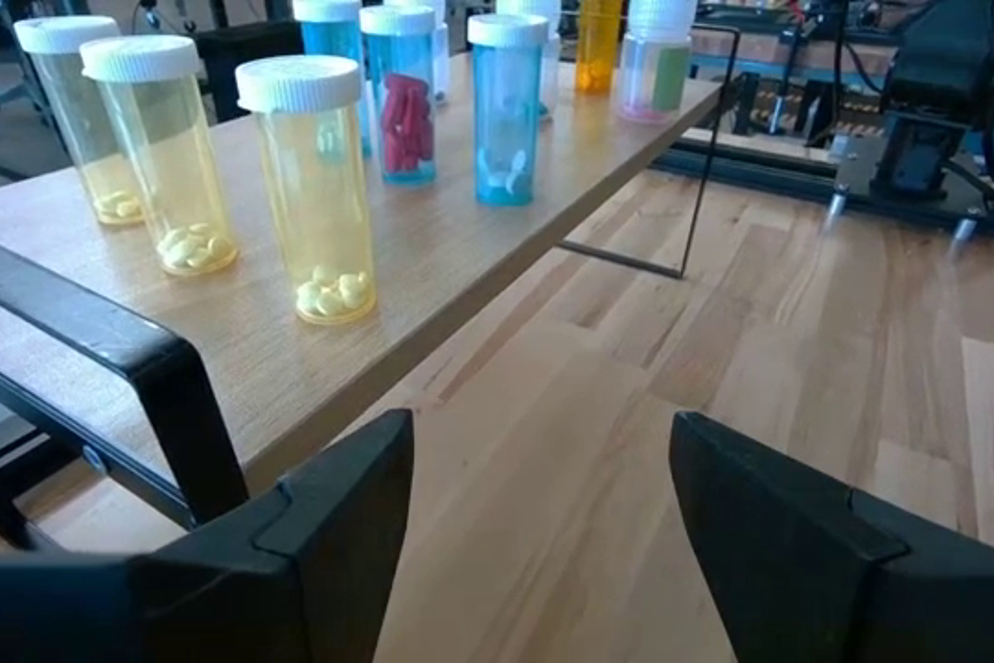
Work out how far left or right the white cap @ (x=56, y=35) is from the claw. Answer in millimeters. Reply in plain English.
The off-center distance of the white cap @ (x=56, y=35) from the gripper centerline is 138 mm left.
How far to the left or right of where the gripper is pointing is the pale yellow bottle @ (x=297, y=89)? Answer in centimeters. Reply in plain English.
The off-center distance of the pale yellow bottle @ (x=297, y=89) from the gripper centerline is 5.2 cm left.
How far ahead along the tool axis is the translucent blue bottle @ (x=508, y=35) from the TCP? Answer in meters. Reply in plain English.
Moving straight along its axis, the tool tip reaches the level of the translucent blue bottle @ (x=508, y=35) after 0.118 m.
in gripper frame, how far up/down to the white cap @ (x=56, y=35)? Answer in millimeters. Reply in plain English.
The up/down offset of the white cap @ (x=56, y=35) from the tool axis, in the gripper's own frame, is 79 mm up.
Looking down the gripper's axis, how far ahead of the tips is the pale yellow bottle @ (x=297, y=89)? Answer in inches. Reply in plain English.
Moving straight along its axis, the tool tip reaches the level of the pale yellow bottle @ (x=297, y=89) after 1.4 in.
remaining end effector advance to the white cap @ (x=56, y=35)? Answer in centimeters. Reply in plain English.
Measured along the approach axis, the fingertips are short of the white cap @ (x=56, y=35) by 9.2 cm.
